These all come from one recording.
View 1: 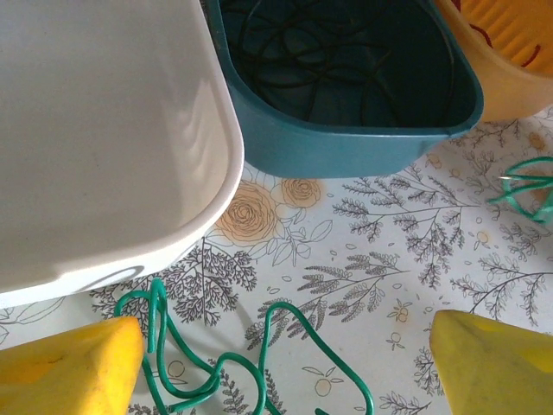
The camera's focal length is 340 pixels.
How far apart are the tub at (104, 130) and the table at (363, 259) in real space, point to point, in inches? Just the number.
6.9

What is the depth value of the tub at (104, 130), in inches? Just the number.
7.9

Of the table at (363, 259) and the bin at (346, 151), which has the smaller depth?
bin

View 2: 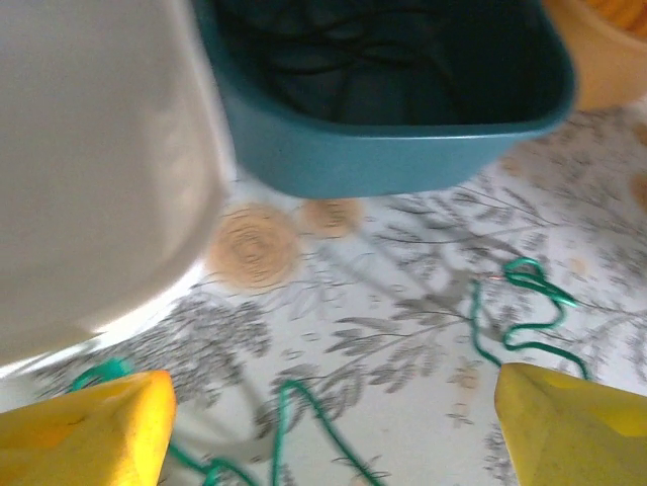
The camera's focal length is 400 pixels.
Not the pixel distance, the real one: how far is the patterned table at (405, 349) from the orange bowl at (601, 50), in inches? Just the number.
7.2

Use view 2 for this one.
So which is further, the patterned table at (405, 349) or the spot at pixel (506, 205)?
spot at pixel (506, 205)

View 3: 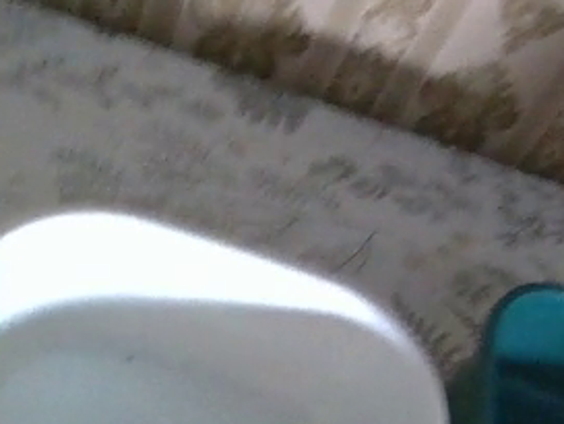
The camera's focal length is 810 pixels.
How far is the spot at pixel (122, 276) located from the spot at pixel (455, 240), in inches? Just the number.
8.2

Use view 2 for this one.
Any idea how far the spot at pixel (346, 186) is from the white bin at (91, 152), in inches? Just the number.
4.5

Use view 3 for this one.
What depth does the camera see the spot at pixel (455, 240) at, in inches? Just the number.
17.2

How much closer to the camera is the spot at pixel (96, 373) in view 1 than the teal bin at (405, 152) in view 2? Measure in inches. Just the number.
2.8

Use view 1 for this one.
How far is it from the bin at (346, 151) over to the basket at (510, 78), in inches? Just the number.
5.8

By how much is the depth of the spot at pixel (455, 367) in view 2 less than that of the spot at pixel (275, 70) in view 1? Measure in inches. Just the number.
3.3

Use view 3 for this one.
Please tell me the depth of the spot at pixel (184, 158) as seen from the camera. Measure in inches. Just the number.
15.9

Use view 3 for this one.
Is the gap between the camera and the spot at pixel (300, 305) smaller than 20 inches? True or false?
True.

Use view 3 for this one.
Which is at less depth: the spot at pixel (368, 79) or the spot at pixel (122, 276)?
spot at pixel (122, 276)

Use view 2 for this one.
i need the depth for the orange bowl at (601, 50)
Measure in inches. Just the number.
7.9

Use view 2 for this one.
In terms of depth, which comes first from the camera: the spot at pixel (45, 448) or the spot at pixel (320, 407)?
spot at pixel (45, 448)

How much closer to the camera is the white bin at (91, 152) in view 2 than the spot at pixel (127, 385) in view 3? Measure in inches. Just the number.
5.5

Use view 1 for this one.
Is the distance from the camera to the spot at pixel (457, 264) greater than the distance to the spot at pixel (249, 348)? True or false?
True.

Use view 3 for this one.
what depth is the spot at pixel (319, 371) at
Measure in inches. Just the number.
12.2

